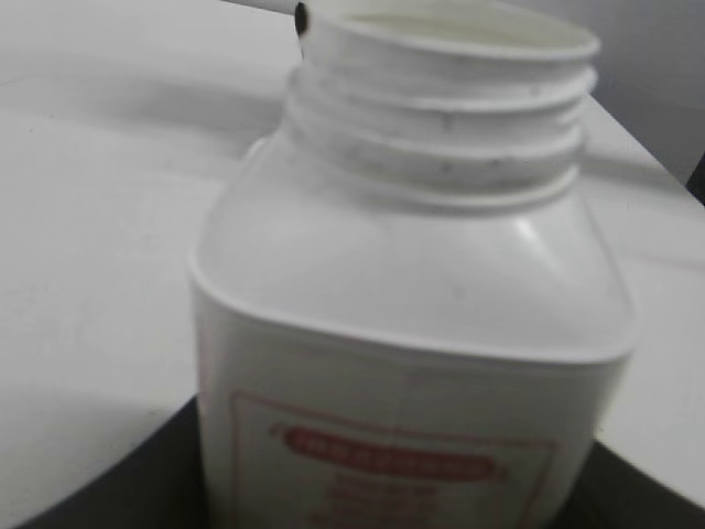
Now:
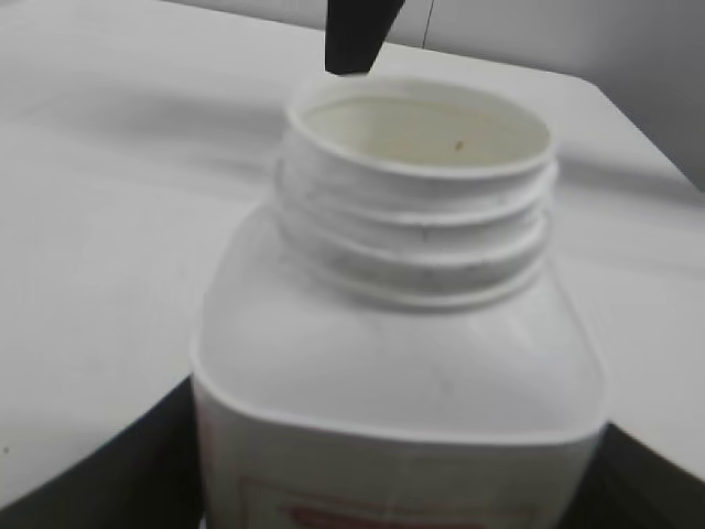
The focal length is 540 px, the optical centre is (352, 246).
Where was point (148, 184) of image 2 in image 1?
[119, 157]
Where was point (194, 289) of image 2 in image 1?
[166, 261]
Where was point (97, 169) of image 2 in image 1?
[65, 141]
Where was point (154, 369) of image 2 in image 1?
[122, 340]
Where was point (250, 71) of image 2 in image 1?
[228, 52]
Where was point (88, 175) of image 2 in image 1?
[55, 147]
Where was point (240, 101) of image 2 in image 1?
[217, 81]
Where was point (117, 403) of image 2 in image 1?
[81, 373]
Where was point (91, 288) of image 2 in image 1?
[56, 257]
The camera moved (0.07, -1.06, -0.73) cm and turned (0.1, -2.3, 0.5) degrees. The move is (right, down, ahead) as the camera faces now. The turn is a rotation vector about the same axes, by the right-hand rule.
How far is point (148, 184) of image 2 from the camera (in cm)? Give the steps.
In image 1: (119, 157)
Lens distortion: small
Corrected for the turn = (119, 157) rotated by (-0.1, 2.3, -0.5) degrees = (144, 161)
Disparity in y = 161 - 184 = -23 px
Pixels from centre = 161 - 246 = -85 px
Depth = (focal length * move down - pixels from centre * move ahead) / disparity = (540 * (-1.06) - (-85) * (-0.73)) / (-23) = (-572.4 - 62.05) / (-23) = -634.45 / (-23) = 27.6 cm
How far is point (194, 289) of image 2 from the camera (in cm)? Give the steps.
In image 1: (166, 261)
Lens distortion: small
Corrected for the turn = (166, 261) rotated by (-0.1, 2.3, -0.5) degrees = (190, 263)
Disparity in y = 263 - 289 = -26 px
Pixels from centre = 263 - 246 = 17 px
Depth = (focal length * move down - pixels from centre * move ahead) / disparity = (540 * (-1.06) - 17 * (-0.73)) / (-26) = (-572.4 - (-12.41)) / (-26) = -559.99 / (-26) = 21.5 cm
